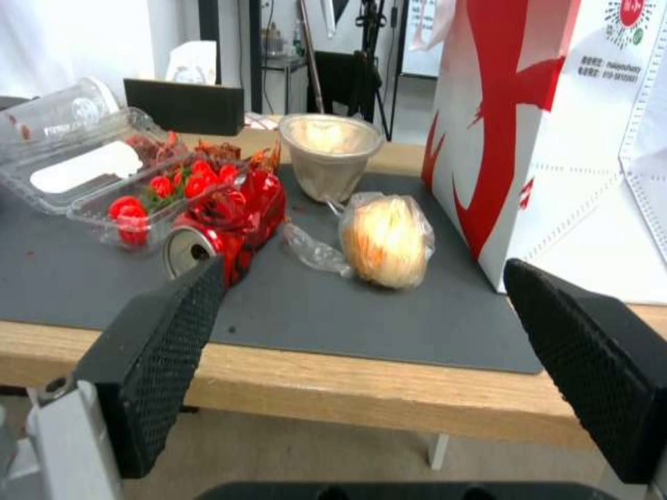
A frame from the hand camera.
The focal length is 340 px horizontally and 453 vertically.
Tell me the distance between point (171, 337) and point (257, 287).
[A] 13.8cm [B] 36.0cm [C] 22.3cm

C

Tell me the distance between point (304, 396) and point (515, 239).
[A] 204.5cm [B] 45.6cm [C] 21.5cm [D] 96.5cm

C

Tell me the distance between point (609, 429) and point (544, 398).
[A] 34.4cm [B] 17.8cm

B

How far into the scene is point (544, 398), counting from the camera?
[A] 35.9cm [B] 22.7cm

B

